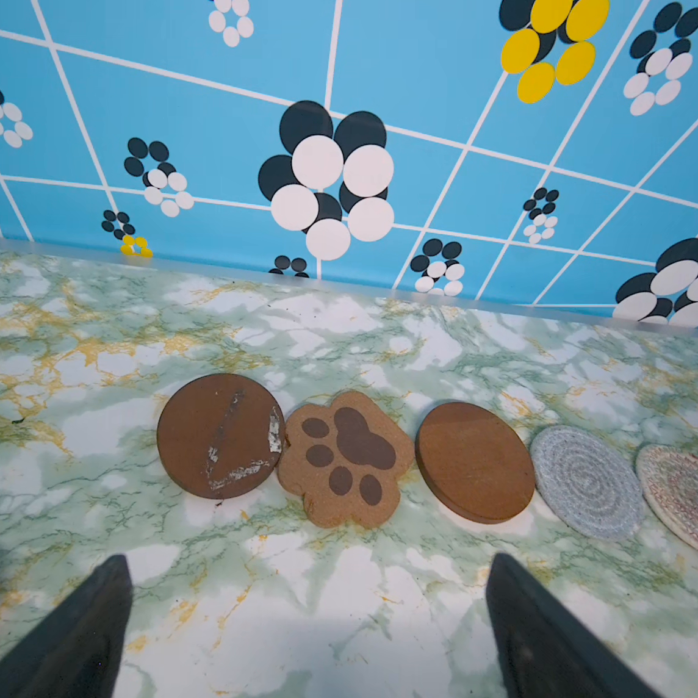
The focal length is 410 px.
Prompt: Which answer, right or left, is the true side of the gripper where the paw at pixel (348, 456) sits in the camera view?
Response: Right

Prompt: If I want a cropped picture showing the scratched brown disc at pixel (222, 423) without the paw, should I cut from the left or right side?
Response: Right

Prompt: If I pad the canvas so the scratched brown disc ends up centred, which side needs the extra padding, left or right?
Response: Left

